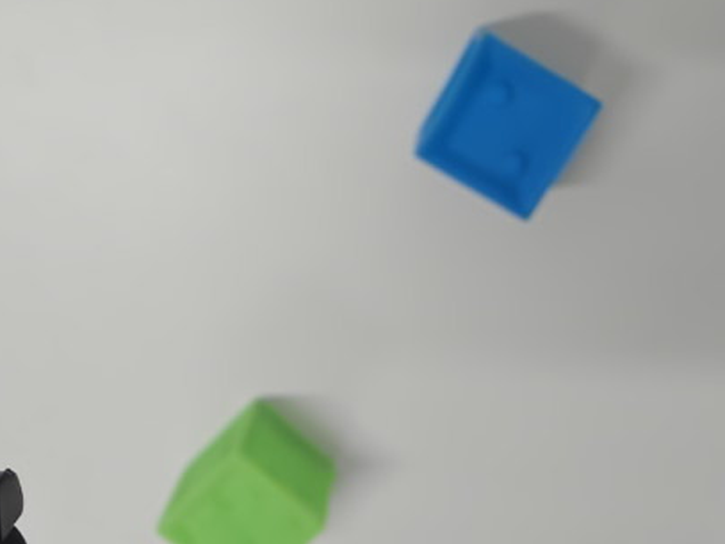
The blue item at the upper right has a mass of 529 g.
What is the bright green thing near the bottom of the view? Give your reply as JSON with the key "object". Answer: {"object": "cube"}
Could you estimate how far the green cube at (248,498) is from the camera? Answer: 40.1 centimeters
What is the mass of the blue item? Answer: The blue item has a mass of 529 g.
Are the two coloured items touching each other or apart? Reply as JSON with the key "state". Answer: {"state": "apart"}
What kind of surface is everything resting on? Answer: A plain, pale grey surface
